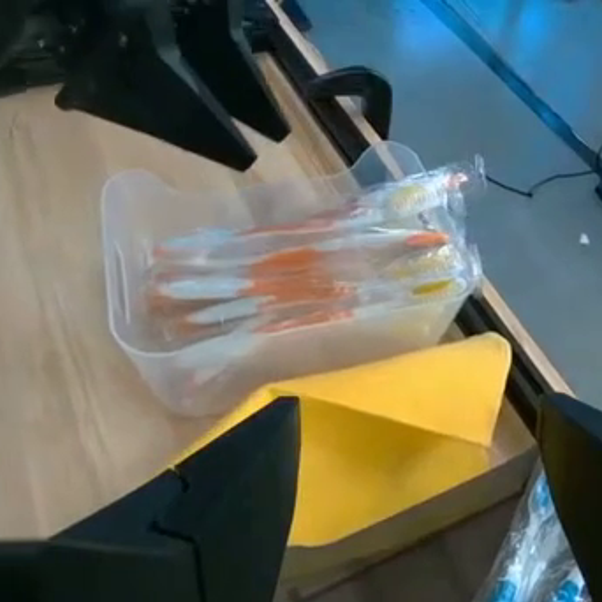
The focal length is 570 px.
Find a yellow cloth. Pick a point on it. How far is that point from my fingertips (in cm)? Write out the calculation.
Where the fingertips would meet: at (430, 414), depth ≈ 10.9 cm
Yellow cloth: at (396, 412), depth ≈ 30.9 cm
Ahead = object depth - fingertip depth = 30.9 - 10.9 = 20.0 cm
Right of the fingertips ≈ 0.1 cm
Down from the fingertips ≈ 3.3 cm
Straight-line distance = sqrt(ahead^2 + right^2 + down^2) = sqrt(20.0^2 + 0.1^2 + 3.3^2) = 20.3 cm
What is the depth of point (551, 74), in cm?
238.1
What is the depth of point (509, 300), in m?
1.596
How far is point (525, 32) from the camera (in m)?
2.582
